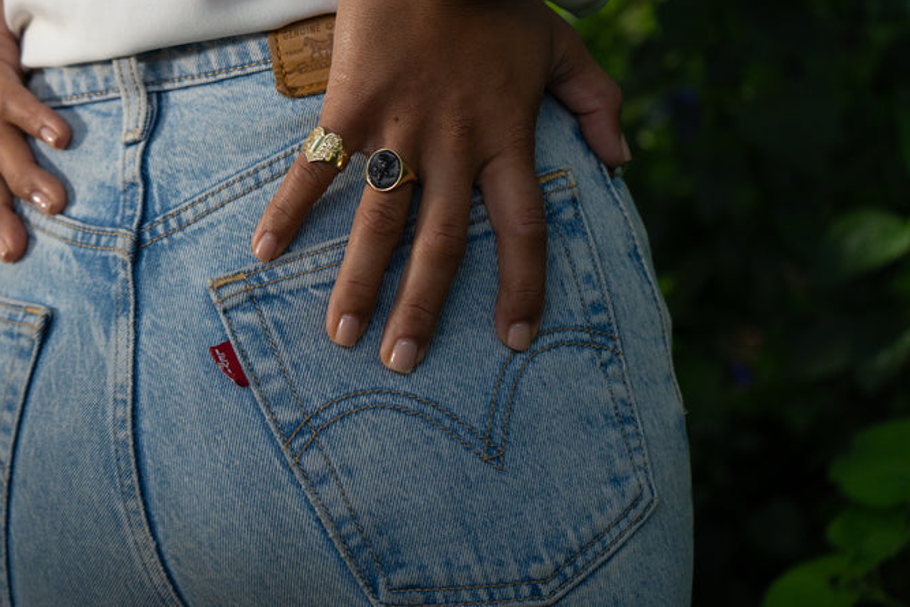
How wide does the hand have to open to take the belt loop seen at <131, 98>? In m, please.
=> about 0.011 meters
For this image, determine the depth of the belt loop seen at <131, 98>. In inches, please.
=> about 23.7 inches
